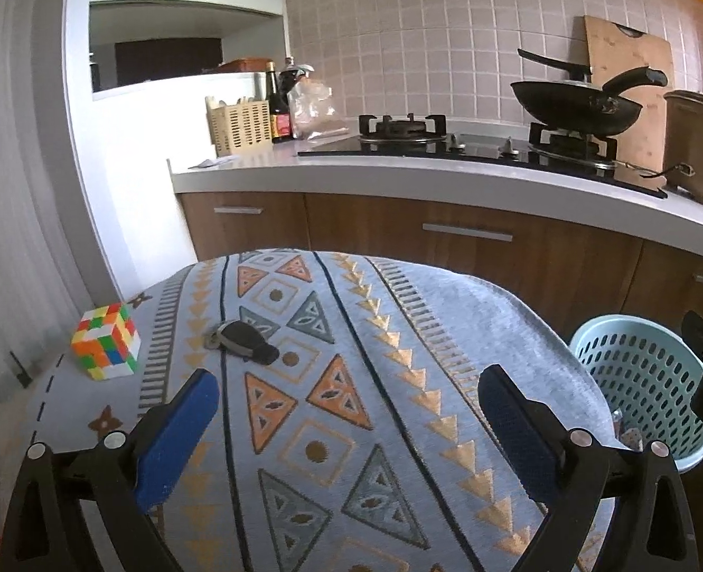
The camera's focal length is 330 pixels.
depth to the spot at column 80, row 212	54cm
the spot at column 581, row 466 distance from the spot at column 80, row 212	86cm
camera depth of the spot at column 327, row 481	19cm
